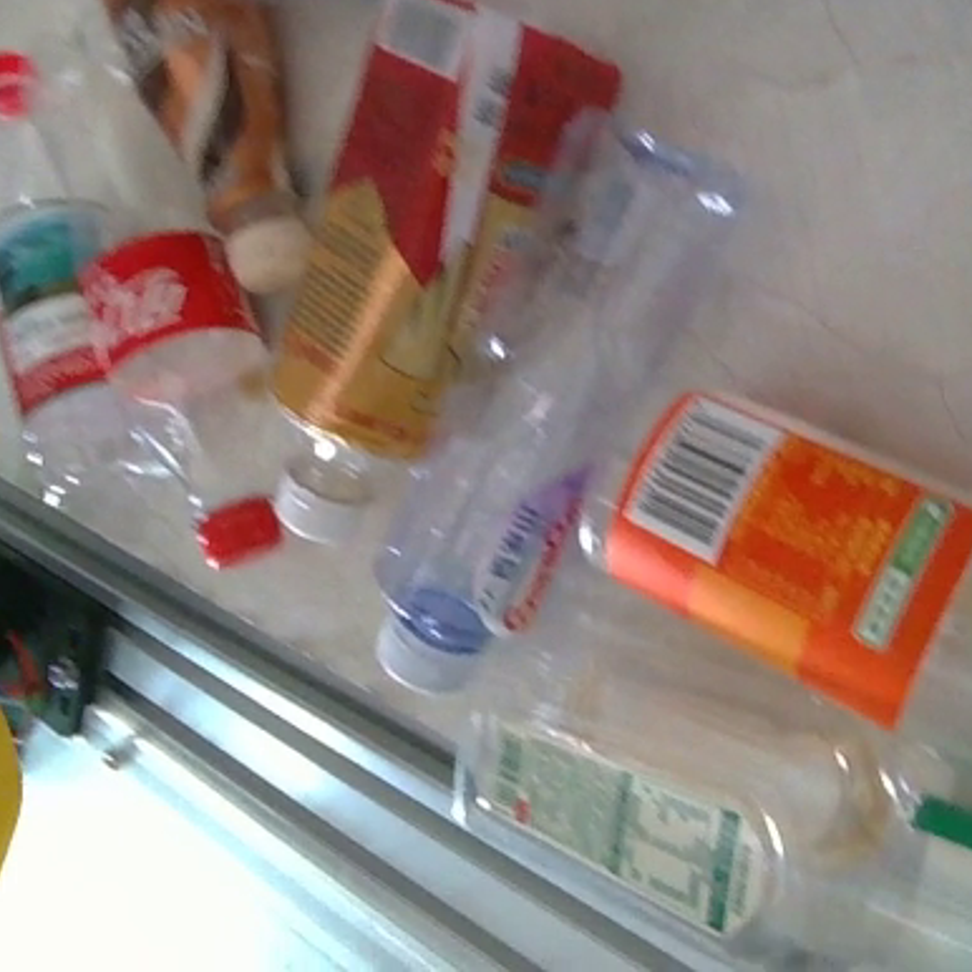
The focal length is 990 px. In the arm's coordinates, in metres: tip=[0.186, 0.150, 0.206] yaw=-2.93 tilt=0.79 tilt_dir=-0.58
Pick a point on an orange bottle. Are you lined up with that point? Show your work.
Orange bottle: pixel (779, 545)
Going straight down, the gripper lands at: (890, 575)
Gap right in the image: about -0.022 m
Gap up in the image: about 0.005 m
Image right, in the arm's axes = (cos(yaw), sin(yaw)) = (cos(-2.93), sin(-2.93)) = (-0.978, -0.210)
Image up, in the arm's axes = (-sin(yaw), cos(yaw)) = (0.210, -0.978)
Move = gap right * image right + gap up * image up = -0.022 * (-0.978, -0.210) + 0.005 * (0.210, -0.978) = (0.023, 0.000) m
Target = tip + move = (0.186, 0.150) + (0.023, 0.000) = (0.209, 0.150) m
Length of the move = sqrt(0.023^2 + 0.000^2) = 0.023 m
Lined up (within 0.02 m)? 0.023 >= 0.02, so no
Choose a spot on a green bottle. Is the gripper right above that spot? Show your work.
Green bottle: pixel (640, 822)
Going straight down, the gripper lands at: (890, 575)
Gap right in the image: about -0.060 m
Gap up in the image: about -0.064 m
Image right, in the arm's axes = (cos(yaw), sin(yaw)) = (cos(-2.93), sin(-2.93)) = (-0.978, -0.210)
Image up, in the arm's axes = (-sin(yaw), cos(yaw)) = (0.210, -0.978)
Move = gap right * image right + gap up * image up = -0.060 * (-0.978, -0.210) + (-0.064) * (0.210, -0.978) = (0.045, 0.075) m
Target = tip + move = (0.186, 0.150) + (0.045, 0.075) = (0.231, 0.225) m
Length of the move = sqrt(0.045^2 + 0.075^2) = 0.087 m
Lined up (within 0.02 m)? 0.087 >= 0.02, so no
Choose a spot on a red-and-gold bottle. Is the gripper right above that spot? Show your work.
Red-and-gold bottle: pixel (426, 217)
Going straight down, the gripper lands at: (890, 575)
Gap right in the image: about -0.120 m
Gap up in the image: about 0.091 m
Image right, in the arm's axes = (cos(yaw), sin(yaw)) = (cos(-2.93), sin(-2.93)) = (-0.978, -0.210)
Image up, in the arm's axes = (-sin(yaw), cos(yaw)) = (0.210, -0.978)
Move = gap right * image right + gap up * image up = -0.120 * (-0.978, -0.210) + 0.091 * (0.210, -0.978) = (0.136, -0.064) m
Target = tip + move = (0.186, 0.150) + (0.136, -0.064) = (0.322, 0.086) m
Length of the move = sqrt(0.136^2 + (-0.064)^2) = 0.150 m
Lined up (within 0.02 m)? 0.150 >= 0.02, so no
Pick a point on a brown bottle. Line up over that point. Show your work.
Brown bottle: pixel (200, 54)
Going straight down, the gripper lands at: (890, 575)
Gap right in the image: about -0.241 m
Gap up in the image: about 0.174 m
Image right, in the arm's axes = (cos(yaw), sin(yaw)) = (cos(-2.93), sin(-2.93)) = (-0.978, -0.210)
Image up, in the arm's axes = (-sin(yaw), cos(yaw)) = (0.210, -0.978)
Move = gap right * image right + gap up * image up = -0.241 * (-0.978, -0.210) + 0.174 * (0.210, -0.978) = (0.272, -0.120) m
Target = tip + move = (0.186, 0.150) + (0.272, -0.120) = (0.458, 0.030) m
Length of the move = sqrt(0.272^2 + (-0.120)^2) = 0.297 m
Lined up before moving (within 0.02 m)? 0.297 >= 0.02, so no
